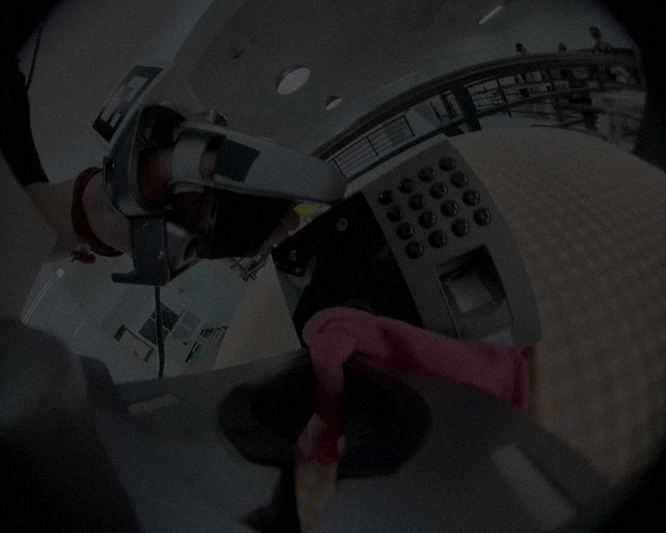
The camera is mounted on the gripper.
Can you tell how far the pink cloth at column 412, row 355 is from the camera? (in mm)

77 millimetres.

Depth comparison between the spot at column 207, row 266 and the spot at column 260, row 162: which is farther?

The spot at column 207, row 266.

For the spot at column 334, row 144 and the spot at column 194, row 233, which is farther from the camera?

The spot at column 334, row 144.

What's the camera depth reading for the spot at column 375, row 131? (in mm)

5146 millimetres.

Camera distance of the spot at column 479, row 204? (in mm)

65 millimetres.

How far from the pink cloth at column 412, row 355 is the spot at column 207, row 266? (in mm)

1800 millimetres.

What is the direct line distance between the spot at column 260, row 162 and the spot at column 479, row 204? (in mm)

118 millimetres.

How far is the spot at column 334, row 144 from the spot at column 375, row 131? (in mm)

6399 millimetres.

